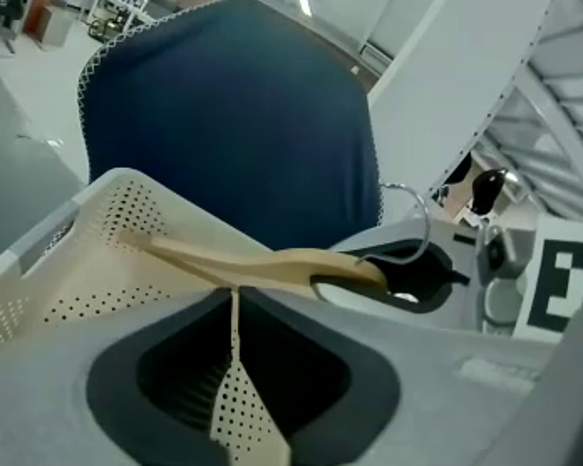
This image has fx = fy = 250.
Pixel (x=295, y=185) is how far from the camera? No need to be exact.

It's 37 centimetres away.

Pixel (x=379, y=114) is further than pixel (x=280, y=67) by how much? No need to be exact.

21 centimetres, approximately.

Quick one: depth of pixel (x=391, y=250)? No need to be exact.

19 centimetres or so.

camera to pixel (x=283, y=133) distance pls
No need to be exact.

It's about 33 centimetres away.

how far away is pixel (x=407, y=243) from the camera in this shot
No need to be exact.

It's about 18 centimetres away.

